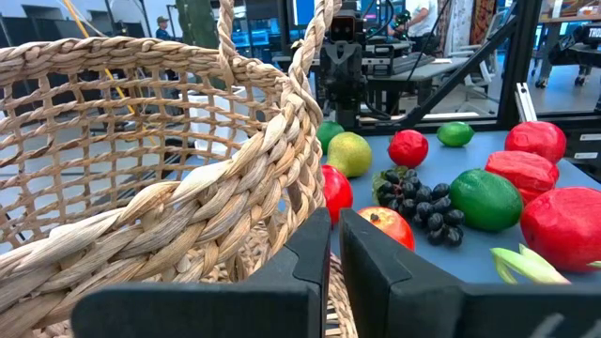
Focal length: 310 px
- Let me check the distance from the spot at (x=44, y=75) to the spot at (x=477, y=299). In metres, please.
- 0.321 meters
- Let me check the distance from the spot at (x=439, y=155) to the spot at (x=181, y=52). In metres, please.
- 0.483 meters
- Let me check the distance from the spot at (x=352, y=97) to the spot at (x=540, y=130). In metres, please.
- 0.370 meters
- Relative to the camera, is the spot at (x=477, y=299) nearer than the spot at (x=181, y=52)?
- yep
- Depth estimate for the spot at (x=530, y=150), please. In metres, please.
- 0.468 meters
